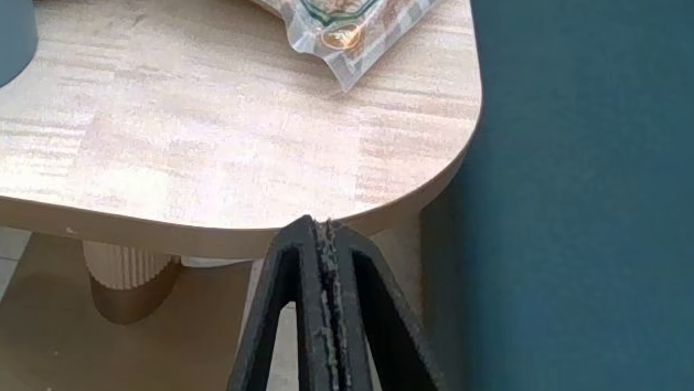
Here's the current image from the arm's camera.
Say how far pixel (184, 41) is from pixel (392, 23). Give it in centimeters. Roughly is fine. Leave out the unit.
11
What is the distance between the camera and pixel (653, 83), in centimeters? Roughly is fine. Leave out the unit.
99
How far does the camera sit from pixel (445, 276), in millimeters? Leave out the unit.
811
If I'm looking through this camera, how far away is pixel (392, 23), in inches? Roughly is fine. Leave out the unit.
15
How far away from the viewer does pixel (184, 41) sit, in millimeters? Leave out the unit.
389
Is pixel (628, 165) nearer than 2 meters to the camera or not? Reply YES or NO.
YES
